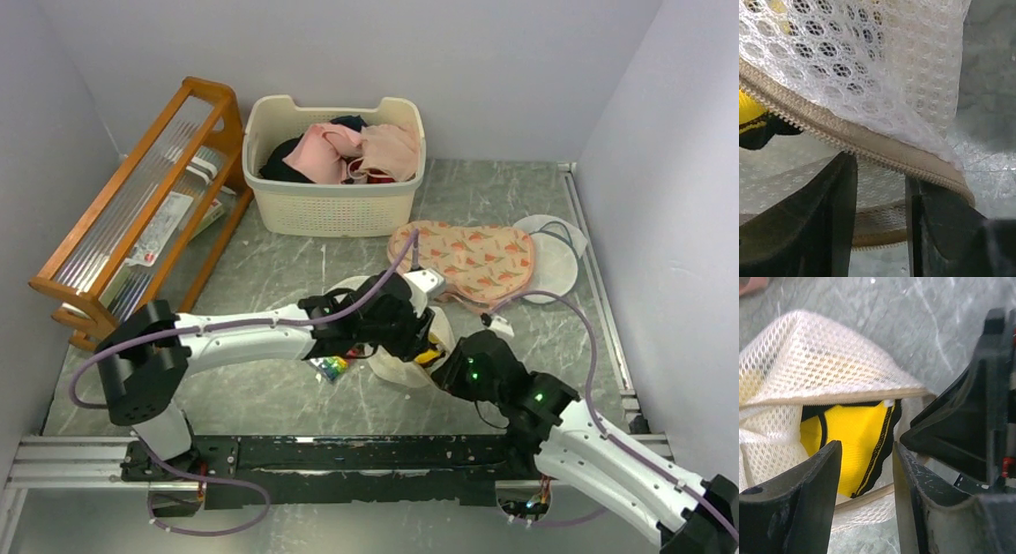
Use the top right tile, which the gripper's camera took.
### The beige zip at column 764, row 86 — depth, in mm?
Looks like 88 mm.

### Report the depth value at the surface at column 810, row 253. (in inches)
Its depth is about 3.0 in.

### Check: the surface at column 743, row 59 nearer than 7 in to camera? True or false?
true

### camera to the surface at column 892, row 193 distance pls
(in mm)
146 mm from the camera.

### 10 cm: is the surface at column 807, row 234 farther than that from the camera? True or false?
false

